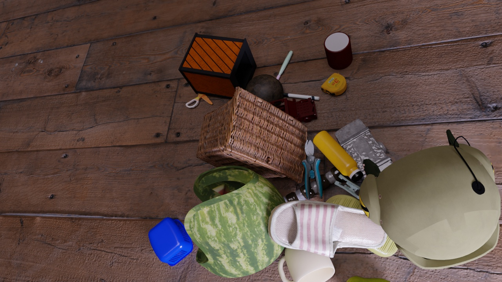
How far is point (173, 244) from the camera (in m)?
0.956
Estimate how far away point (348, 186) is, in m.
0.816
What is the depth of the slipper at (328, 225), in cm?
75.3
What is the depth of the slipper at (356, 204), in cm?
83.2
